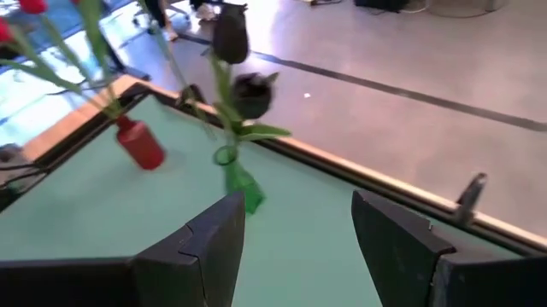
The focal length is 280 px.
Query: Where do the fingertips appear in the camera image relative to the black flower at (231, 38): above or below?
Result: below
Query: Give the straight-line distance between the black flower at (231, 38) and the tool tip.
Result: 16.9 cm
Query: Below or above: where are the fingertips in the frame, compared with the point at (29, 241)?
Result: above
